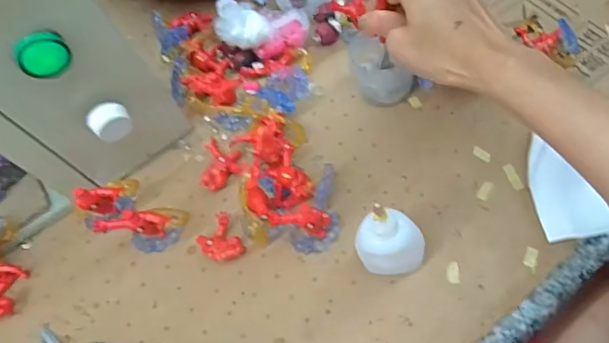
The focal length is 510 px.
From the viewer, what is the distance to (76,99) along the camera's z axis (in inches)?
14.79

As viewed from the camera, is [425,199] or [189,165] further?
[189,165]

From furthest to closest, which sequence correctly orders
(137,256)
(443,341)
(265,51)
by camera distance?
1. (265,51)
2. (137,256)
3. (443,341)

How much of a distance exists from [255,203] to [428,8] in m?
0.18

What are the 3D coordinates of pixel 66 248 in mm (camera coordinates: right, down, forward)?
(-179, 58, 441)

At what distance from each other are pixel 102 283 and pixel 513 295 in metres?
0.30

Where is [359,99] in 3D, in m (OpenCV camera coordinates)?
(0.050, -0.062, 0.436)

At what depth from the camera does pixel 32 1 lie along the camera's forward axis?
1.036 ft

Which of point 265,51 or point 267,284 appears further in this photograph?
point 265,51

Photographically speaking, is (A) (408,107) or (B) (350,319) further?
(A) (408,107)

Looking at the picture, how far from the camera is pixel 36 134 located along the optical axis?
38.2 cm

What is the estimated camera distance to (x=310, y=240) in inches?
15.19

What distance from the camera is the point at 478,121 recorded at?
402mm

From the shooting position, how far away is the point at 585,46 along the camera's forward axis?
40.9cm

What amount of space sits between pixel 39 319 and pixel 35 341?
15mm

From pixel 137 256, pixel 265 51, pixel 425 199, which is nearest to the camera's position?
pixel 425 199

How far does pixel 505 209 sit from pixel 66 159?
0.33 meters

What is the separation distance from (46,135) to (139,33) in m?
0.19

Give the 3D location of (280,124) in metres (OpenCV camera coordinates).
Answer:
(-0.016, -0.040, 0.428)

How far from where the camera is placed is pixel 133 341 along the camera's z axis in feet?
1.28

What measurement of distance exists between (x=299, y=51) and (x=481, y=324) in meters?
0.28

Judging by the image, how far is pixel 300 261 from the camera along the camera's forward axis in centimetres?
38.4

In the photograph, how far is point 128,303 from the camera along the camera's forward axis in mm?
406
